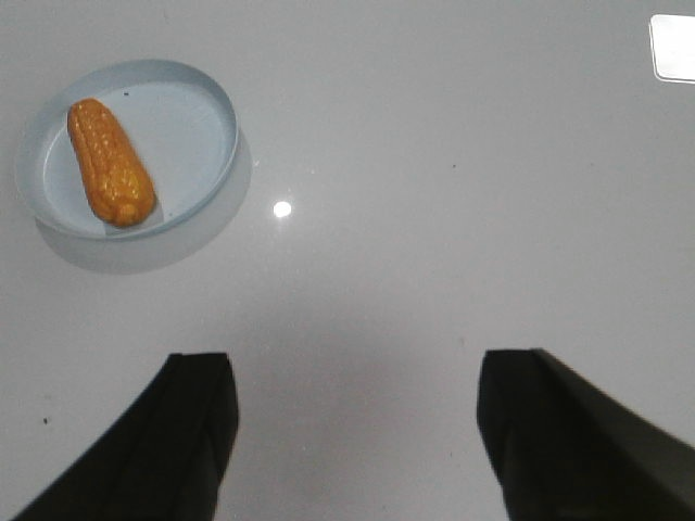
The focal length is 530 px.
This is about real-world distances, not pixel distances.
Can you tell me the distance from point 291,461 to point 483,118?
0.31 m

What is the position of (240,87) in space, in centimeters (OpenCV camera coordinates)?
(-9.4, -14.6, 48.7)

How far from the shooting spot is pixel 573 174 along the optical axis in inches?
16.79

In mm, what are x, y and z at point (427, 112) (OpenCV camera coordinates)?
(72, -117, 462)

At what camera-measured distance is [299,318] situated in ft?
1.26

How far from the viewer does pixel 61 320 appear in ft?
1.29

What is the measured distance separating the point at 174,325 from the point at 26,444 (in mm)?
118

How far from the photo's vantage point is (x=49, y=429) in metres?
0.36

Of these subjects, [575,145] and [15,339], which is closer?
[15,339]

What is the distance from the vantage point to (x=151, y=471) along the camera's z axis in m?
0.08

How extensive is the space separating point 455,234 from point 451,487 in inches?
6.94

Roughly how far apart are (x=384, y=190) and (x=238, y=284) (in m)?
0.14

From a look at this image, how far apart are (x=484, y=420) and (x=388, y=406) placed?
10.14 inches

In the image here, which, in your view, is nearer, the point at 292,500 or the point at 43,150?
the point at 292,500

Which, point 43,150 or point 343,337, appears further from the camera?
point 43,150

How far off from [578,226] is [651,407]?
0.441 feet

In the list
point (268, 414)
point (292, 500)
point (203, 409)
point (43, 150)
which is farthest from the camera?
point (43, 150)

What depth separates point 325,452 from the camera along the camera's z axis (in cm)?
34.4

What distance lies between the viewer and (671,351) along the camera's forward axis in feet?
1.18

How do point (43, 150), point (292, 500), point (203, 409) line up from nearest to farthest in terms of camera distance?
point (203, 409) < point (292, 500) < point (43, 150)

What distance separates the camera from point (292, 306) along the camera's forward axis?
0.39 m

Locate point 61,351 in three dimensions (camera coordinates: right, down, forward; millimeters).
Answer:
(-201, 73, 384)

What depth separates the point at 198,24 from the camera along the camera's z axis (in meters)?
0.53
